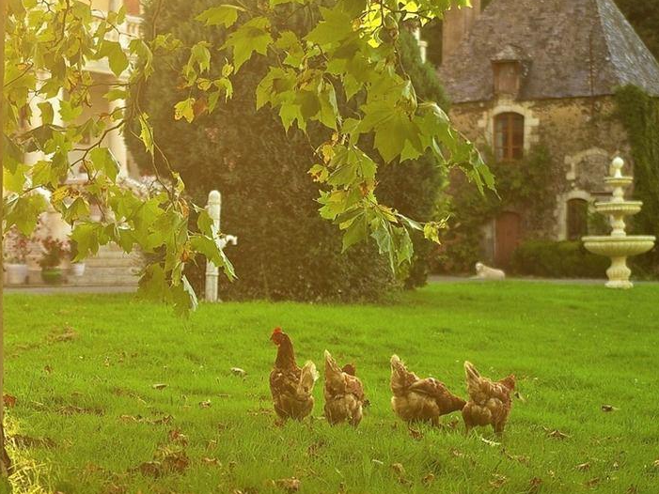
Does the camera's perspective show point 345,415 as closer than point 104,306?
Yes

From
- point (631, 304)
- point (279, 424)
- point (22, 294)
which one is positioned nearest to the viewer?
point (279, 424)

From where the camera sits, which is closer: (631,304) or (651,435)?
(651,435)

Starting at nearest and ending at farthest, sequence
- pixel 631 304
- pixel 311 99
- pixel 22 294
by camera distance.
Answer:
pixel 311 99
pixel 22 294
pixel 631 304

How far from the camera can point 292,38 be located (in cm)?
531

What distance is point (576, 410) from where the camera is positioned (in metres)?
9.51

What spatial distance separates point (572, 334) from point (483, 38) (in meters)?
23.0

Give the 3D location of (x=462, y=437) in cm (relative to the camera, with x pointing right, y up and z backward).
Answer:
(87, -124, -731)

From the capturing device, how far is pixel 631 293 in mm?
21120

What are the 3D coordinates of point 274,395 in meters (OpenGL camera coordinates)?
(-0.36, -0.99, -7.46)

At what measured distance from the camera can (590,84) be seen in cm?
3367

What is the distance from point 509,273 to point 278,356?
88.8ft

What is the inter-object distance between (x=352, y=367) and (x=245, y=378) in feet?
8.68

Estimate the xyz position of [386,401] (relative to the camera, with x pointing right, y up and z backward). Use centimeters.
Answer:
(48, -129, -940)

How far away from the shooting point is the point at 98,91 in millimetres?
26822

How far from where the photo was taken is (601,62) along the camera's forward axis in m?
33.9

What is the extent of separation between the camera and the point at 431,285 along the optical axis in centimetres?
2247

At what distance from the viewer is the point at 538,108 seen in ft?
113

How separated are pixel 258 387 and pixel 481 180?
5.15 metres

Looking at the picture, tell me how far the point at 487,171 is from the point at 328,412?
3.06m

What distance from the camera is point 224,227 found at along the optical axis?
15.4 metres

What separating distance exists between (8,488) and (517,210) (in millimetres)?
30815

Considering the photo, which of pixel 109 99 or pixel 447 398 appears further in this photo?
pixel 447 398
